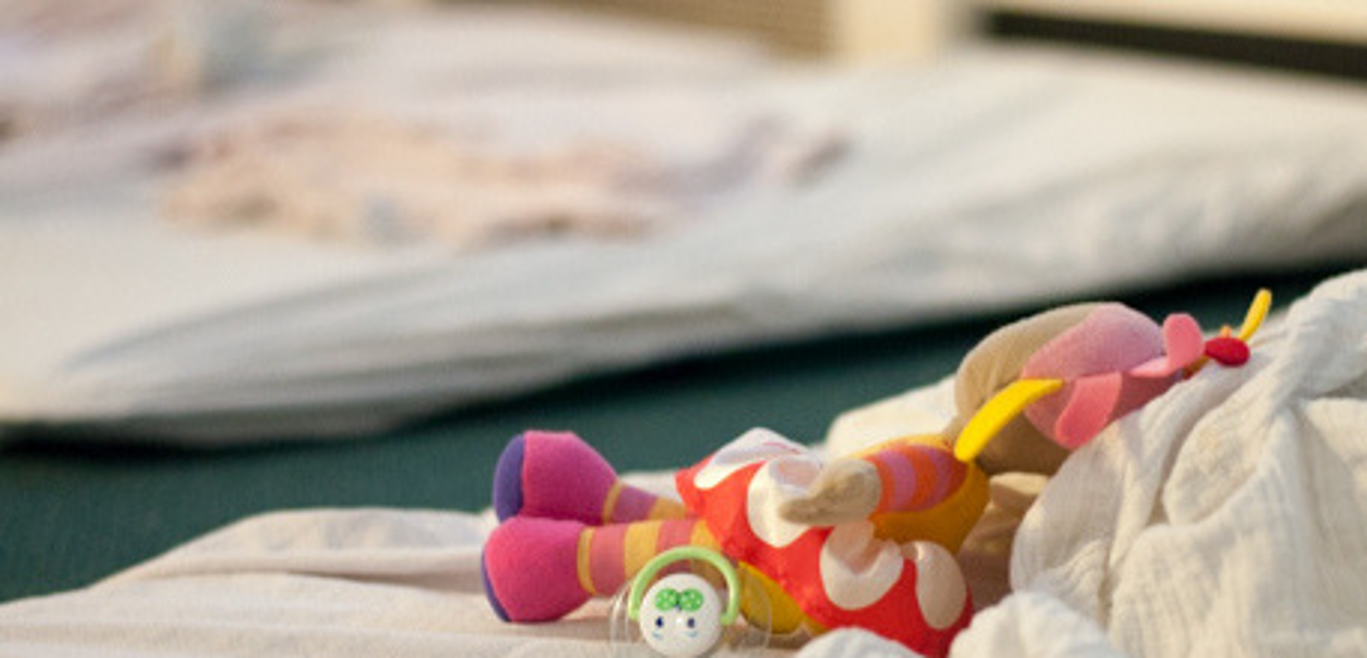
From the camera's point of view, is the yellow ribbon on toy located at <1000, 414> more than 42 cm away? Write 1 for yes and 0 for no.
1
Tell me how far into the scene the doll's striped leg located at <572, 560> sits, measured from the camera. Report lengths in centimetres.
76.6 cm
Can you estimate how far the doll's striped leg located at <572, 560> is from the yellow ribbon on toy located at <1000, 414> (centimetres)?
13.7 cm
Please report the distance between the lens and the spot at pixel <1224, 399>. Report lengths in centimetres.
74.1 cm
Estimate how far the spot at pixel <994, 527> lies from the spot at pixel <904, 566> in the physical scene. Report lengths in centimetres.
7.0 cm
What's the distance from my viewpoint to the spot at pixel <904, 566> (centimetres)?
72.2 cm
